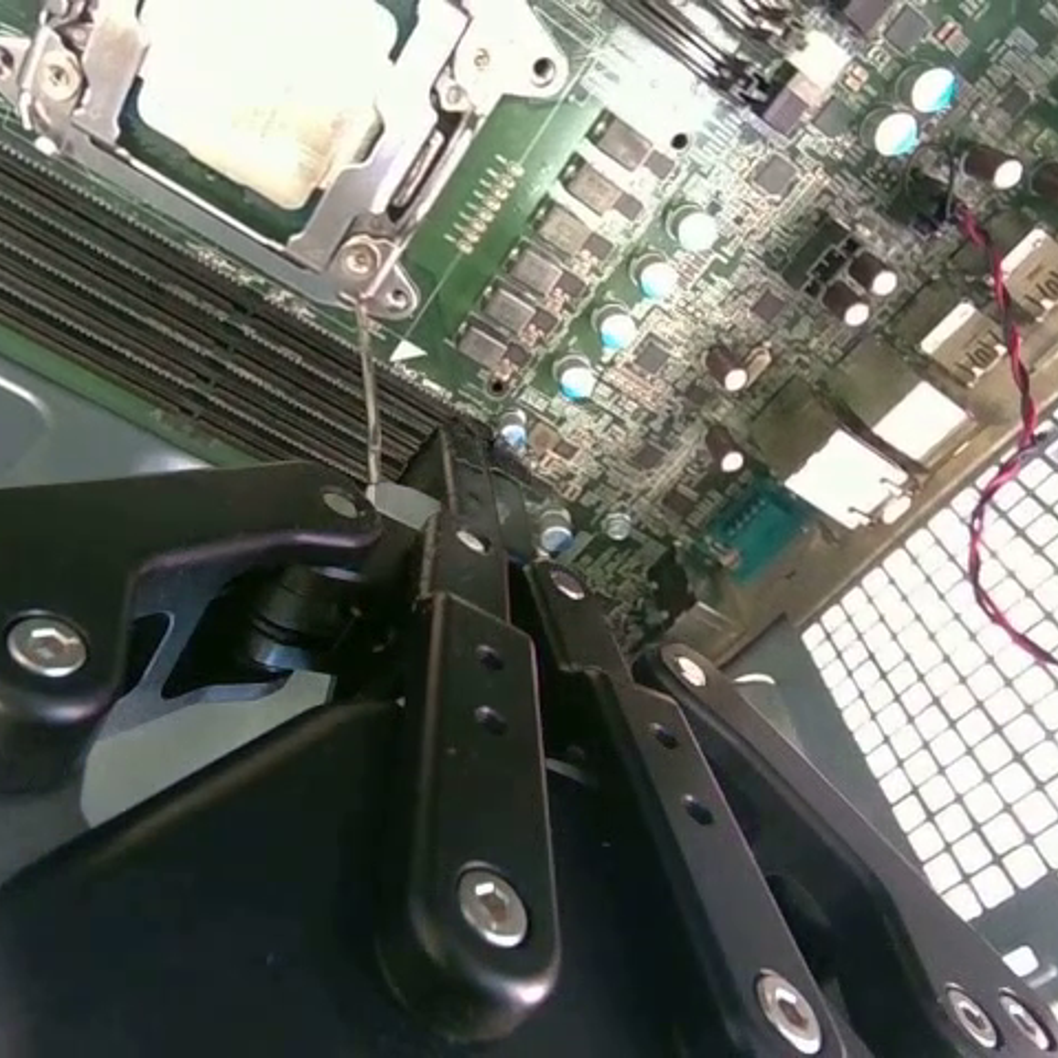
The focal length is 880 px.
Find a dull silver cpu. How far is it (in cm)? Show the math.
Position in the image: (274, 87)
Endpoints: (137, 105), (375, 105)
Apparent size = 375 - 137 = 238 px
Real size ≈ 4.7 cm
Distance from the camera = focal length × real size / apparent size = 880 × 4.7 / 238 = 17.4 cm
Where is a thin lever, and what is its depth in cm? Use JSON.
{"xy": [373, 419], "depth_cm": 21.0}
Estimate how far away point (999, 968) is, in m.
0.084
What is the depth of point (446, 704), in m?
0.081
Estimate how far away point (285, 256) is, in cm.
19.3
